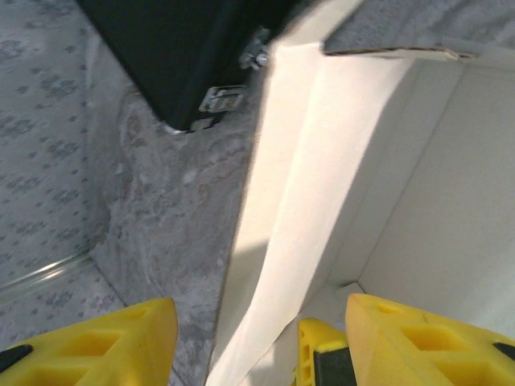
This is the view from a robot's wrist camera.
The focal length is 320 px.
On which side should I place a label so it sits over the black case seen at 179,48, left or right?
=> Left
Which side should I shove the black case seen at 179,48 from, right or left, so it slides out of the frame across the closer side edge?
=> Right
